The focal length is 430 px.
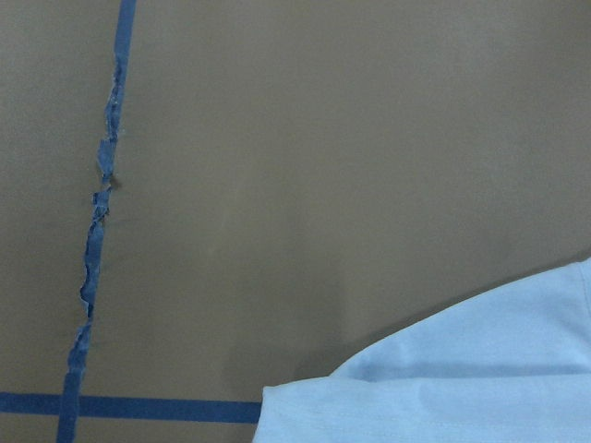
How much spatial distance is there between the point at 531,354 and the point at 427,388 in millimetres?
57

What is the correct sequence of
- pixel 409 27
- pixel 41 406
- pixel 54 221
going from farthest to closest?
pixel 409 27, pixel 54 221, pixel 41 406

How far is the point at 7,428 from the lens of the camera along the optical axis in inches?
8.50

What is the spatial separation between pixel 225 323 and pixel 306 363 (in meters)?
0.047

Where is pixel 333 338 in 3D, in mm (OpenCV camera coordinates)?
(20, 60, 224)

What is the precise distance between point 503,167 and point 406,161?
5.5 centimetres

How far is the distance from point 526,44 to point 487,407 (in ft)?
0.695

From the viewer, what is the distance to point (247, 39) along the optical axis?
26.7cm

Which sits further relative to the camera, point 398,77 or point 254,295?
point 398,77

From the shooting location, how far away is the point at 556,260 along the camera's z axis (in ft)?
0.757

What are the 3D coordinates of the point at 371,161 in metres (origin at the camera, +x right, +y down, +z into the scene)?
(0.043, -0.036, 0.247)

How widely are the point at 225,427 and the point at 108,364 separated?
0.069 m

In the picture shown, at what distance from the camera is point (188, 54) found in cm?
26.5

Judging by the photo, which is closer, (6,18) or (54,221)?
(54,221)

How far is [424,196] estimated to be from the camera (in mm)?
241

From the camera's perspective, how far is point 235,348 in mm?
224

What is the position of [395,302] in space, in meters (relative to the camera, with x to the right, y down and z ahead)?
(0.053, 0.042, 0.228)

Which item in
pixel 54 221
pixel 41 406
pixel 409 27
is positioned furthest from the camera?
pixel 409 27

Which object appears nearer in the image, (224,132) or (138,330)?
(138,330)

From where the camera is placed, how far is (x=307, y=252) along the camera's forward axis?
0.235 meters

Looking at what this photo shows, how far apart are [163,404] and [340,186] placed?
0.148 meters

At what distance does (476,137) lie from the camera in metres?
0.248

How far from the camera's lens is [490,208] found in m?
0.238
